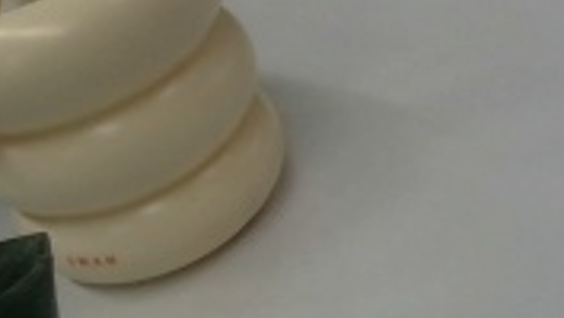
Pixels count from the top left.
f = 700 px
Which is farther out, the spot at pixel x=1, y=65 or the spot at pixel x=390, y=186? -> The spot at pixel x=390, y=186.
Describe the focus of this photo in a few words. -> Soft and slightly blurry
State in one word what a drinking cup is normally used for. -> Drinking
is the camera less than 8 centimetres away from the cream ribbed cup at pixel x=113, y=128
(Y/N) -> N.
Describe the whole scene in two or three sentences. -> A glossy, cream-coloured object with thick rounded ridges stands on a plain pale grey surface, with small reddish lettering near its base. A dark green piece shows at the lower left edge, and the right side of the surface is empty apart from a soft shadow.
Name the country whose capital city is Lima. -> Lima is the capital of Peru.
